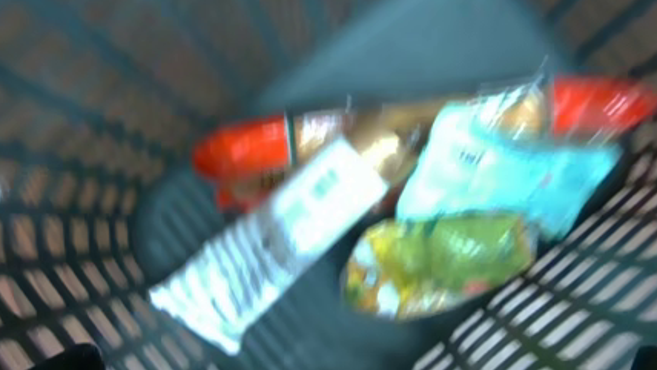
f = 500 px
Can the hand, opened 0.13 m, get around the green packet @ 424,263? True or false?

true

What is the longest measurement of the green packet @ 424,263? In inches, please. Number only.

5.2

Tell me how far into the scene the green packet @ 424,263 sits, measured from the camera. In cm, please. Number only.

34.6

